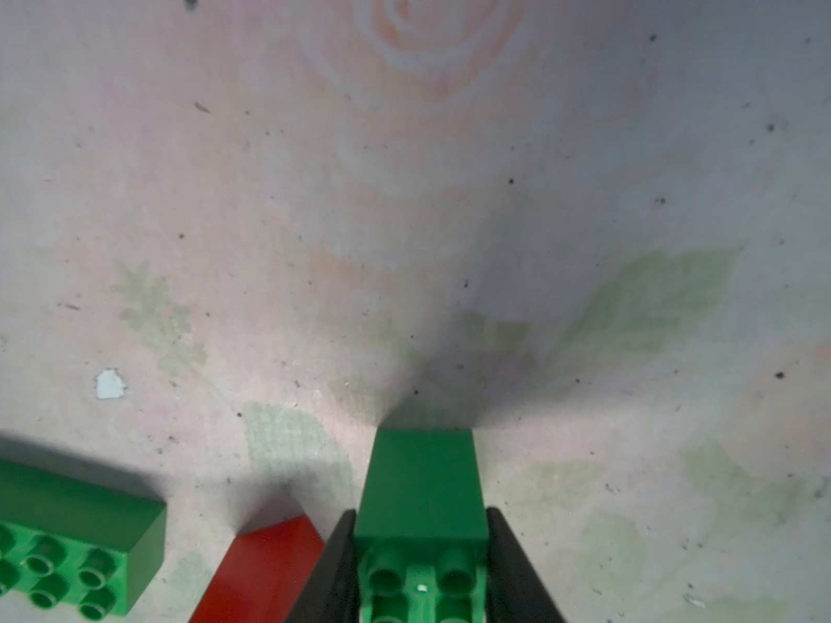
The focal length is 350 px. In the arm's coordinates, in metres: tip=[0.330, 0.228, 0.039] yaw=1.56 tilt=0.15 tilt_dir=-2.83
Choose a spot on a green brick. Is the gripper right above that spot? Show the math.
Green brick: at (22, 528)
Going straight down, the gripper lands at: (416, 521)
Error right in the picture ≈ -0.127 m
Error up in the picture ≈ -0.017 m
Picture right, in the arm's axes = (cos(yaw), sin(yaw)) = (cos(1.56), sin(1.56)) = (0.011, 1.000)
Picture up, in the arm's axes = (-sin(yaw), cos(yaw)) = (-1.000, 0.011)
Move = error right * picture right + error up * picture up = -0.127 * (0.011, 1.000) + (-0.017) * (-1.000, 0.011) = (0.016, -0.127) m
New position = tip + move = (0.330, 0.228) + (0.016, -0.127) = (0.346, 0.101) m
Length of the move = sqrt(0.016^2 + (-0.127)^2) = 0.128 m
Lined up (within 0.02 m)? 0.128 >= 0.02, so no
